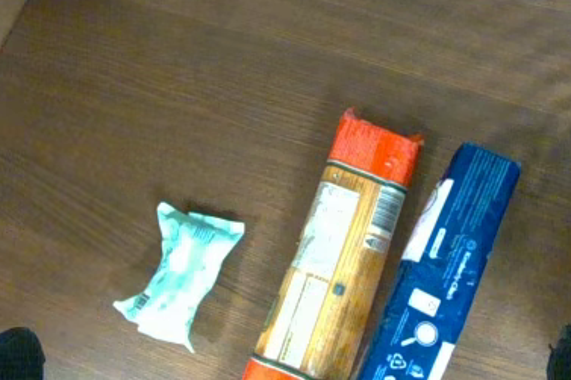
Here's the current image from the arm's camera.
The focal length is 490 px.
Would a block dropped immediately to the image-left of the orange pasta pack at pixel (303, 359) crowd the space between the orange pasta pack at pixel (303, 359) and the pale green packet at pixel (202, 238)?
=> Yes.
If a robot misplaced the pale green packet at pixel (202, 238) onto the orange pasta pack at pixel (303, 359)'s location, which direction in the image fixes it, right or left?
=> Left.
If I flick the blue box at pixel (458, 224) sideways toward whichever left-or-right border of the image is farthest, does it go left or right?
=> Left.
